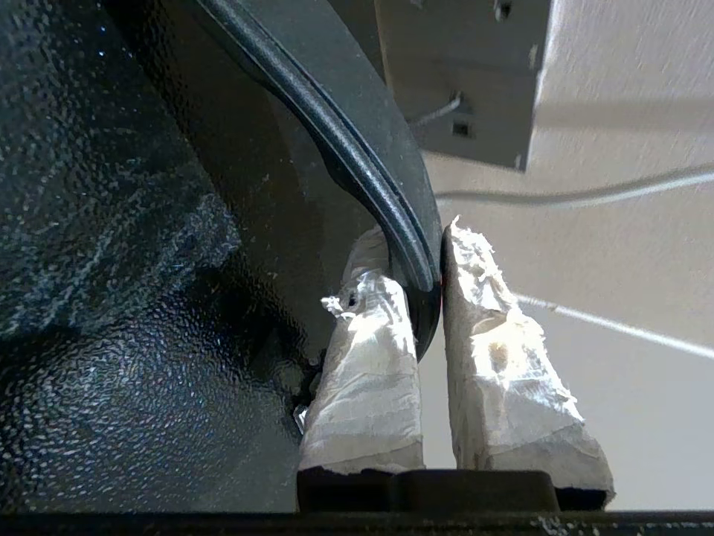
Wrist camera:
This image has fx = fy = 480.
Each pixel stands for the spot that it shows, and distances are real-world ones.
I want to know how far pixel 704,237 is from pixel 573,273.

about 10.9 centimeters

Estimate, in the real 3D scene, the distance from pixel 670,105 to pixel 659,172.

about 5.3 centimeters

In three-dimensional space, how far apart are pixel 561,263 and pixel 674,180?

about 13.0 centimeters

Pick the farther one: pixel 670,105 or pixel 573,273.

pixel 573,273

farther from camera: pixel 561,263 or pixel 674,180?

pixel 561,263

